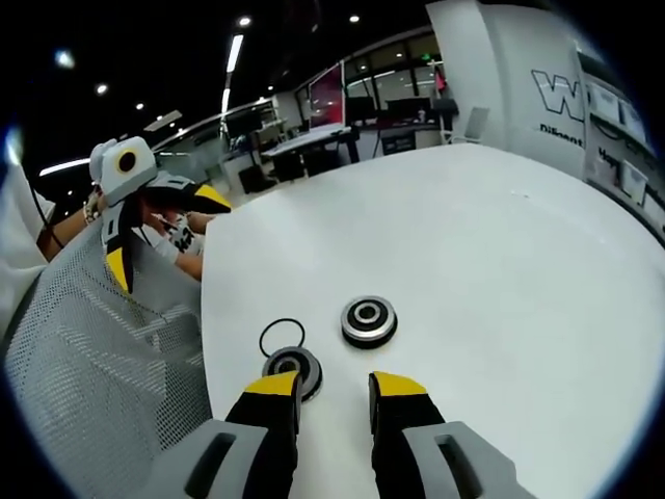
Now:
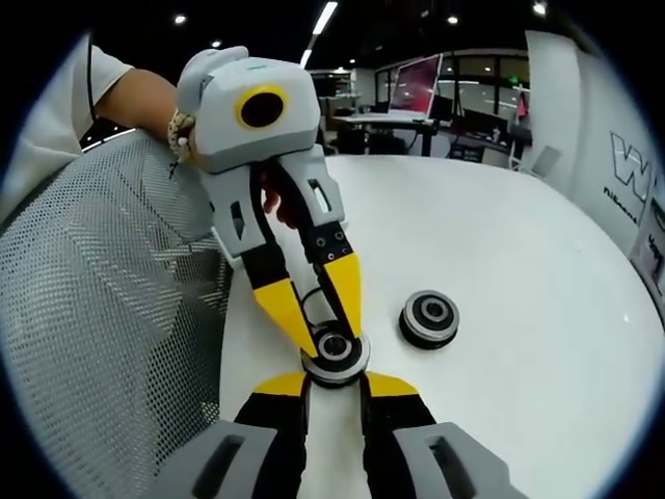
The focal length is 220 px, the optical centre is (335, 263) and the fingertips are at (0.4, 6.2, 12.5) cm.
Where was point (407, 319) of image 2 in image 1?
[345, 329]
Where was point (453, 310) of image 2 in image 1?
[386, 306]
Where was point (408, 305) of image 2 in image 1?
[344, 316]
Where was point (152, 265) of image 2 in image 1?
[135, 344]
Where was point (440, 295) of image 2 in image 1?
[370, 298]
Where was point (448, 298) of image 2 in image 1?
[379, 298]
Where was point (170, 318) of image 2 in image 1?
[162, 384]
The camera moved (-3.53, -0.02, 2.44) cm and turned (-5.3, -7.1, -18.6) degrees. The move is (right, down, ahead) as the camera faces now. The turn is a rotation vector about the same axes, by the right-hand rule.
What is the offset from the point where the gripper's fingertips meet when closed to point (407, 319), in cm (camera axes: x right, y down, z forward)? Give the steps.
Same point in image 1: (345, 329)
Lens distortion: too large to triangulate
Depth ≈ 13.9 cm
Right of the camera ≈ 4.9 cm
Down from the camera ≈ 3.8 cm
From the fingertips = (right, down, depth) - fingertips = (4.9, 3.8, 13.9) - (0.4, 6.2, 12.5) = (4.5, -2.4, 1.4) cm
Is that point where the fingertips would close? no
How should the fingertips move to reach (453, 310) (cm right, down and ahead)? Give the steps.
Same point in image 1: (386, 306)
Lens distortion: too large to triangulate
Depth ≈ 13.9 cm
Right of the camera ≈ 8.5 cm
Down from the camera ≈ 3.3 cm
From the fingertips = (right, down, depth) - fingertips = (8.5, 3.3, 13.9) - (0.4, 6.2, 12.5) = (8.1, -2.9, 1.4) cm
Is that point where the fingertips would close? no
